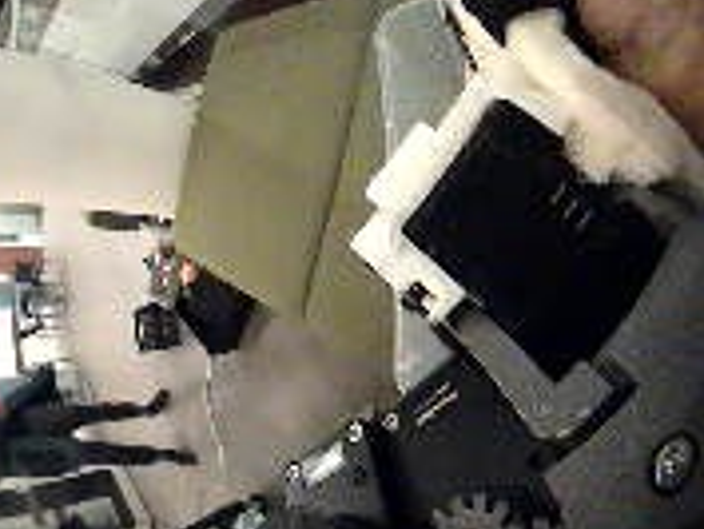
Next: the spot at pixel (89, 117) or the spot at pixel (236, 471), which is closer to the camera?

spot at pixel (89, 117)

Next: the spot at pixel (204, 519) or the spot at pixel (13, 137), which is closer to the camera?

spot at pixel (13, 137)

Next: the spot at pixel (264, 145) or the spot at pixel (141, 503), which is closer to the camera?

spot at pixel (264, 145)

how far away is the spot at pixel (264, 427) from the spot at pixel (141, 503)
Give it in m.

2.551

